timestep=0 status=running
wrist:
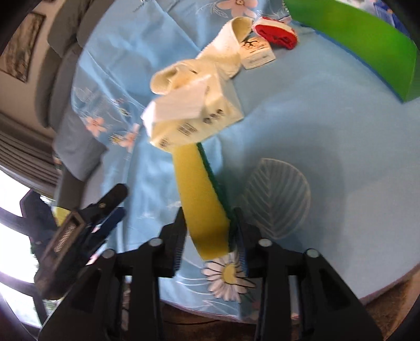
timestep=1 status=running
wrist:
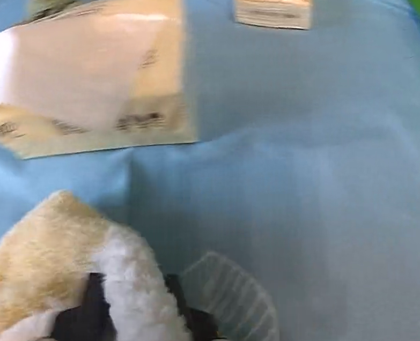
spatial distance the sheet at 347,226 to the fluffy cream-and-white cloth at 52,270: 134 mm
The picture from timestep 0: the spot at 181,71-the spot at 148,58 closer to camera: the spot at 181,71
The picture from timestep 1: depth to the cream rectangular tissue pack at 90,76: 132 mm
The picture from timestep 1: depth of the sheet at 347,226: 149 mm
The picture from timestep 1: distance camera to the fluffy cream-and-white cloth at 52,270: 113 mm
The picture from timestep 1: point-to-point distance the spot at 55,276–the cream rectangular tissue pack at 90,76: 85 mm
